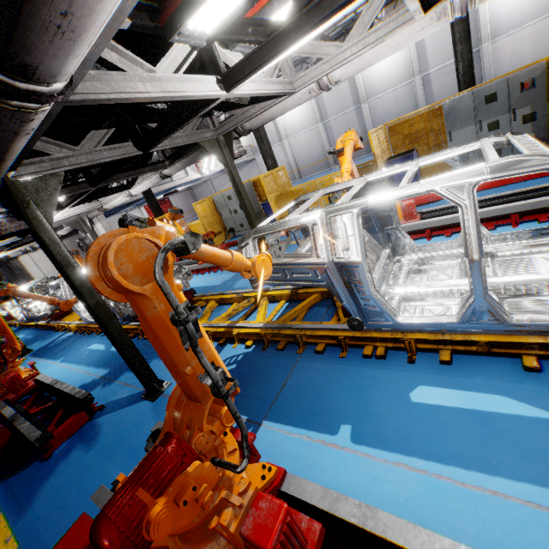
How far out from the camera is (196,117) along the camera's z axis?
378 cm

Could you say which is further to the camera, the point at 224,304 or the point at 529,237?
the point at 224,304

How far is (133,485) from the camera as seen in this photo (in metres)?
1.46

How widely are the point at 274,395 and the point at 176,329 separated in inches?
88.8

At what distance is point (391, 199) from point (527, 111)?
7726 mm

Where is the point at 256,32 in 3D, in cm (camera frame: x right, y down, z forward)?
(-19, -258, 292)

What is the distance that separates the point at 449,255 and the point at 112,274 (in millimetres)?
4105

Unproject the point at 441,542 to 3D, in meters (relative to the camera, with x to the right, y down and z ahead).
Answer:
(0.88, 1.42, 1.45)

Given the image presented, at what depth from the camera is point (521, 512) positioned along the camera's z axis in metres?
1.71

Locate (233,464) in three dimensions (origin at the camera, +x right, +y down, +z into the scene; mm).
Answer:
(-264, 1232, 1780)

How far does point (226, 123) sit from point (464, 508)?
659 centimetres

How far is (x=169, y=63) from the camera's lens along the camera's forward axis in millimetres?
2779

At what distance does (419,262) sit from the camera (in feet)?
13.4

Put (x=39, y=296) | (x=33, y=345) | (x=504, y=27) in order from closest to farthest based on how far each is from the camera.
(x=39, y=296) < (x=33, y=345) < (x=504, y=27)

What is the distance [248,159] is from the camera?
2895cm

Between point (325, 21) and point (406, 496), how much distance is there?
4042 millimetres

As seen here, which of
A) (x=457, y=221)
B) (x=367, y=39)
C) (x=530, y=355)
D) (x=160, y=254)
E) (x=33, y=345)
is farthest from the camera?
(x=33, y=345)

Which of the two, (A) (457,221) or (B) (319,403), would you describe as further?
(A) (457,221)

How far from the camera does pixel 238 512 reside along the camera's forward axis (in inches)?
62.9

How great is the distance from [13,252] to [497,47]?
30793 millimetres

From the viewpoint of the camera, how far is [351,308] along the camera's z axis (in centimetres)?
300

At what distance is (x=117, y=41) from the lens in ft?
9.70
